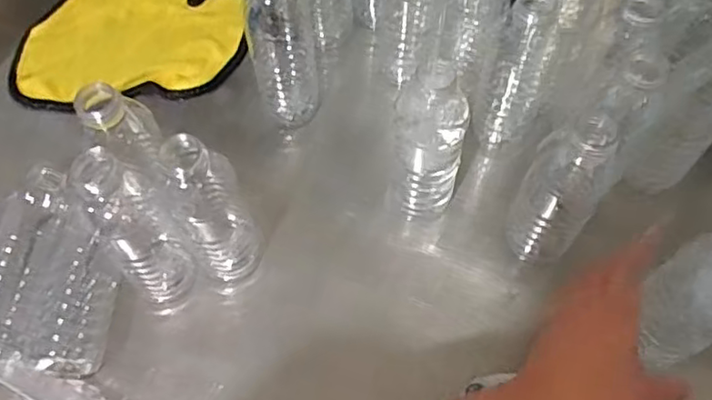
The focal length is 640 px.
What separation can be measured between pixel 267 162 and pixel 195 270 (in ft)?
0.438

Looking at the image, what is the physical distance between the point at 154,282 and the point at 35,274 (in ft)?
0.333

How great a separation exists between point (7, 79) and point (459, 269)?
497mm

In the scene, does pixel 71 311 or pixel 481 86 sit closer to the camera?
pixel 71 311

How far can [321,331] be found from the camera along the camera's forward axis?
551 millimetres

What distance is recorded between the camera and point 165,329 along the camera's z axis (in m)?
0.564

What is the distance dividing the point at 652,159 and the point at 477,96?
0.536 feet

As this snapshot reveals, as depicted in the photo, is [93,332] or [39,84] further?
[39,84]

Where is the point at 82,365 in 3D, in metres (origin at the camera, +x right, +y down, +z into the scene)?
(-0.219, 0.133, 0.510)

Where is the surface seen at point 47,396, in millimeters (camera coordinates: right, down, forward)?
(-248, 158, 512)

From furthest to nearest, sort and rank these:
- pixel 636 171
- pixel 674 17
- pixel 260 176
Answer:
pixel 260 176 > pixel 636 171 > pixel 674 17

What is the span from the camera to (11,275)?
52.6 cm

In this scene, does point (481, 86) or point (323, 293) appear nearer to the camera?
point (323, 293)

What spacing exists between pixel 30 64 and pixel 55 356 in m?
0.345

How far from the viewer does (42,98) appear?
2.137 ft

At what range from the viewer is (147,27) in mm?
689

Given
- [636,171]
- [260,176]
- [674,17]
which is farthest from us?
[260,176]

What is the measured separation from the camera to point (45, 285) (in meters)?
0.540

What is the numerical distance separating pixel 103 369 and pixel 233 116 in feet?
0.858

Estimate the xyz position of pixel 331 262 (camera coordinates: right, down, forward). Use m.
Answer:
(-0.021, 0.054, 0.553)

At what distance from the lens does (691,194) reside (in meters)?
0.717

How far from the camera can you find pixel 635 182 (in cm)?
57.0

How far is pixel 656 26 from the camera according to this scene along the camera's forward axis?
1.643ft
